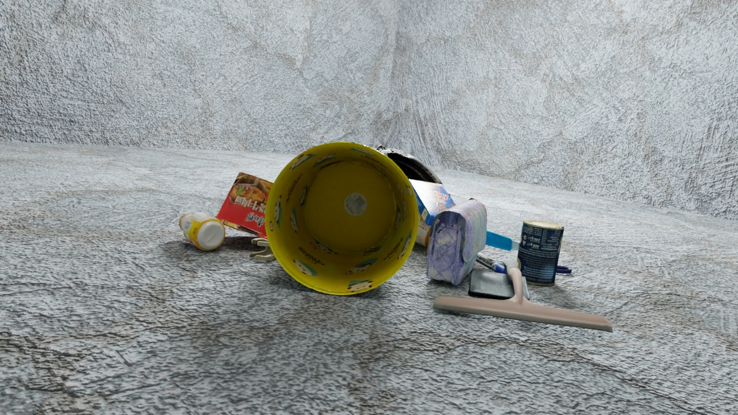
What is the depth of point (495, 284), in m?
0.90
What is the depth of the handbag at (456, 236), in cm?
96.4
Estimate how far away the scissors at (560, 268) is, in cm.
110.3
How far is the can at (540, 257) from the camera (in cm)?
99.2
